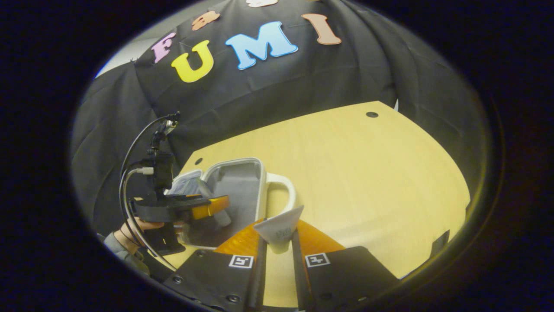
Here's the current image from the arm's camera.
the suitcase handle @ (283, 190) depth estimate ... 345 millimeters
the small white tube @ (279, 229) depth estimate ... 100 millimeters
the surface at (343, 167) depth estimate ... 337 millimeters
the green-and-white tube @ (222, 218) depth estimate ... 270 millimeters
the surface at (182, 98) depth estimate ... 656 millimeters
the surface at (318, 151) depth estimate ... 414 millimeters
